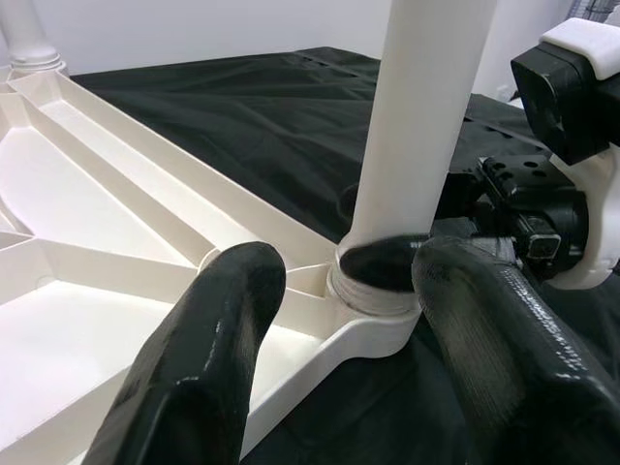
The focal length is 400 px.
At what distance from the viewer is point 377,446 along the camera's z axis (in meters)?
0.18

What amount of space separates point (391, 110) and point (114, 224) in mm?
208

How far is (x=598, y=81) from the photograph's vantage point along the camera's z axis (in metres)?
0.14

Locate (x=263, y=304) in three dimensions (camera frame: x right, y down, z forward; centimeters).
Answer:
(-1.1, 1.6, 8.8)

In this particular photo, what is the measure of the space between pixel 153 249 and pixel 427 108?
18.8 centimetres

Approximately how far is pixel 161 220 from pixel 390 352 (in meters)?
0.17

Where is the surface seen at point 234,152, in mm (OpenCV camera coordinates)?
(-80, -82, 407)

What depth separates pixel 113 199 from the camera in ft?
0.95

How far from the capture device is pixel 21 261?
205 millimetres

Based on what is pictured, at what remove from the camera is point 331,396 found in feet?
0.65

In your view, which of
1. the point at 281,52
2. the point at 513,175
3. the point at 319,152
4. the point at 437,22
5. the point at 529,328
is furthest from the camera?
the point at 281,52

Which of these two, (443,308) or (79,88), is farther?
(79,88)

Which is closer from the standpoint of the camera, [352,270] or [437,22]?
[437,22]

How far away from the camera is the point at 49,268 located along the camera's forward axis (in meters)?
0.21

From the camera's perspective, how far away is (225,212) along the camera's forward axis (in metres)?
0.29

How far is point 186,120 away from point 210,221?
23.6cm

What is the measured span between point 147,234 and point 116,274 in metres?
0.05

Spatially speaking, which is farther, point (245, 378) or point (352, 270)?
point (352, 270)

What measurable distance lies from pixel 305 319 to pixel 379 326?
3.9cm

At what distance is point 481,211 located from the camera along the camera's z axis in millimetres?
196

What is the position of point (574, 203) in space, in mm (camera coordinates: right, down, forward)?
(113, -12, 170)

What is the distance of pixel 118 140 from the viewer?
377 mm

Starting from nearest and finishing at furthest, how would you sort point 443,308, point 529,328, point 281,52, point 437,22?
point 529,328, point 443,308, point 437,22, point 281,52
